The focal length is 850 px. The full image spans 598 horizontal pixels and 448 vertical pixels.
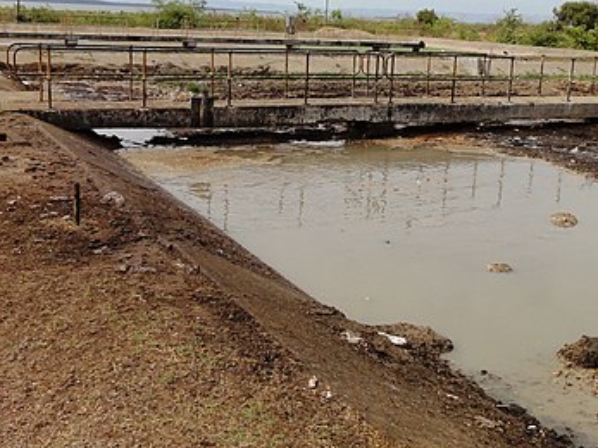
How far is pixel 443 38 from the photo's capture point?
4631 cm

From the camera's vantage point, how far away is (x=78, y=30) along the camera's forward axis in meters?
36.0

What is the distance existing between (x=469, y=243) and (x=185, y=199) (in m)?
3.98

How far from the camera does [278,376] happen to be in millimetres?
4438

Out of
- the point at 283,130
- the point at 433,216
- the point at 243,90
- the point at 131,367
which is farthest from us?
the point at 243,90

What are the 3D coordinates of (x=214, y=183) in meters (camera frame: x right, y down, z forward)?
(-1.28, -0.62, 12.97)

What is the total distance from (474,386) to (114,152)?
10.5 metres

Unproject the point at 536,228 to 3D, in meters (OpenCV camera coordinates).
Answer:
(3.05, 0.05, 10.94)

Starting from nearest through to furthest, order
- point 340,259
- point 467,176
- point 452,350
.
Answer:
1. point 452,350
2. point 340,259
3. point 467,176

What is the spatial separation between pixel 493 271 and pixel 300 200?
3.87 meters

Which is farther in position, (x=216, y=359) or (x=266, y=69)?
(x=266, y=69)

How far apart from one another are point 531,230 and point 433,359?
5.01 metres

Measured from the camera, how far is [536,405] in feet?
19.1

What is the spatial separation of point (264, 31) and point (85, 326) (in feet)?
129

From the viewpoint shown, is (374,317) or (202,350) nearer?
(202,350)

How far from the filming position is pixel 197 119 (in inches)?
614

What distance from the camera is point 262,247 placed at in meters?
9.73

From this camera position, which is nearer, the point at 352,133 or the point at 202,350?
the point at 202,350

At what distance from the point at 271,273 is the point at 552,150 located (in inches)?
408

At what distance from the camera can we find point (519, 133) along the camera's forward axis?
1895 cm

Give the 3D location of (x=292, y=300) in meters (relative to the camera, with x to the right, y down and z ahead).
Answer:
(-0.05, 0.60, 6.74)

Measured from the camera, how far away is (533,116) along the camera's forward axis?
19267mm

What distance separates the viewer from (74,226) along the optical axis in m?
6.95
